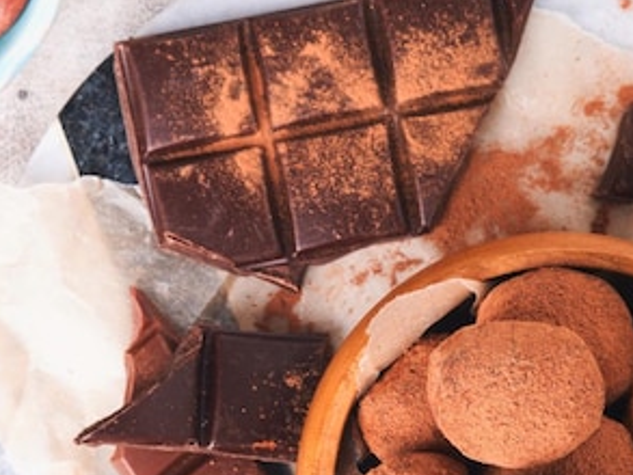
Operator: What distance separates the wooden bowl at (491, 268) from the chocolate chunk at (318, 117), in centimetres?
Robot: Around 8.2 centimetres.
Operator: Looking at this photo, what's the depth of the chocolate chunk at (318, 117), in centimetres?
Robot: 49.2 centimetres from the camera.
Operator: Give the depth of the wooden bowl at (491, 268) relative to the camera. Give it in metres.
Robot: Around 0.432 metres.
